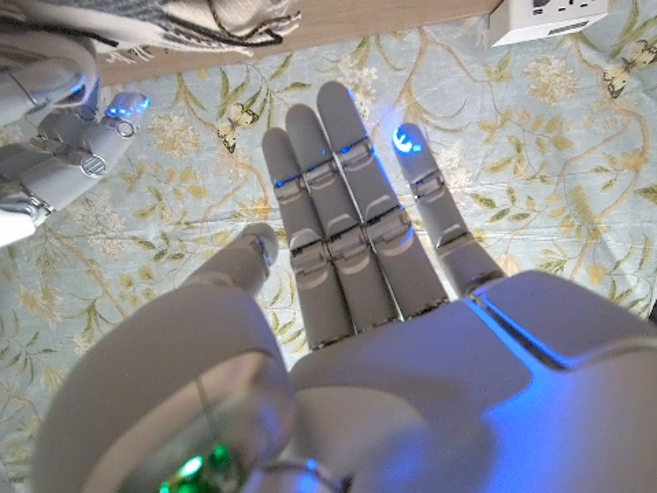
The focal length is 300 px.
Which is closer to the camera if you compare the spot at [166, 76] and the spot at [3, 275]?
the spot at [166, 76]

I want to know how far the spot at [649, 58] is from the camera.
18 inches

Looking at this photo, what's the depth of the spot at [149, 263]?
26 inches

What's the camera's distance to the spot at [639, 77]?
19 inches

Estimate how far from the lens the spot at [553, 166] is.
21 inches

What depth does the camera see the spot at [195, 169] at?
24 inches

